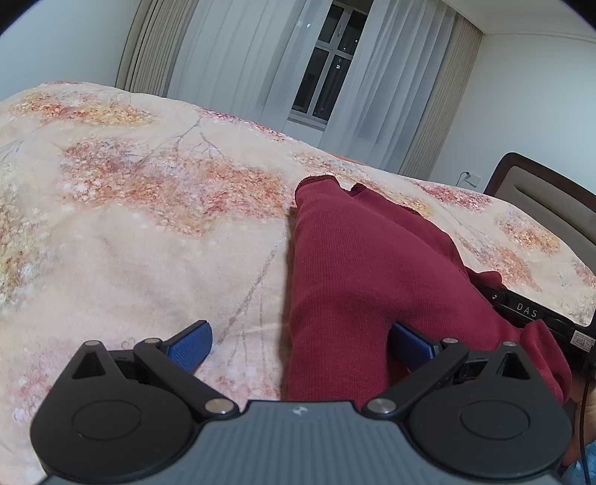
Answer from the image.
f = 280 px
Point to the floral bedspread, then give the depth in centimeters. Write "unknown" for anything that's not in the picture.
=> (149,224), 18.3cm
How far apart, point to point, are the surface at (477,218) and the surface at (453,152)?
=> ~222.3cm.
